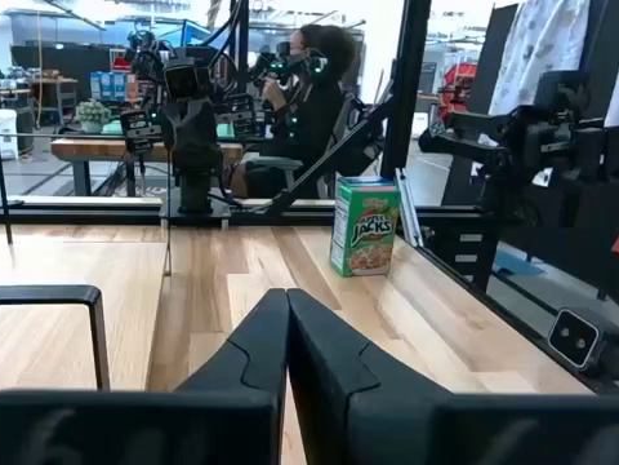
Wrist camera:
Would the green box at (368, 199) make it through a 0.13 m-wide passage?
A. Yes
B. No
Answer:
A
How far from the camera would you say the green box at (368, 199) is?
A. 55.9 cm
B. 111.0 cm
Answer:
A
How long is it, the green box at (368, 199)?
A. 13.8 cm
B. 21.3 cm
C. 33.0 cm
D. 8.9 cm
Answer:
A
